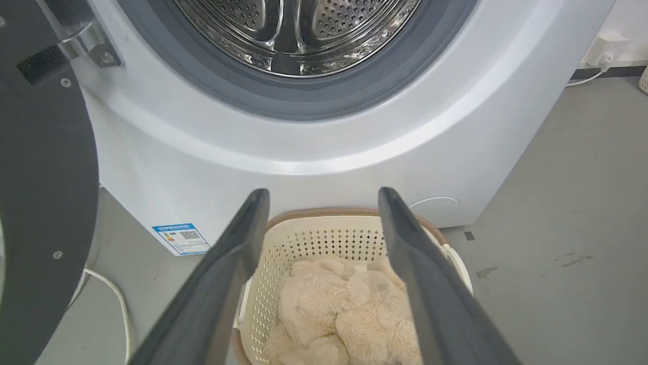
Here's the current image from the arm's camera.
Q1. Give me the depth of pixel (109, 42). Use meters. Tell me briefly.
A1. The camera is separated from pixel (109, 42) by 0.257 meters.

Q2. What's the camera depth reading for pixel (295, 322) (meters)? Tell me briefly.
A2. In this image, the depth of pixel (295, 322) is roughly 0.397 meters.

Q3. Is pixel (566, 43) more remote from the camera than pixel (424, 205)? Reply YES or NO.
A3. NO.

Q4. Estimate the camera's range to pixel (55, 5). Use meters. Tell me briefly.
A4. The camera sees pixel (55, 5) at a depth of 0.224 meters.

Q5. Pixel (504, 35) and pixel (362, 61): which one is nearer to the camera? Tell me briefly.
A5. Between pixel (504, 35) and pixel (362, 61), the one more in the foreground is pixel (504, 35).

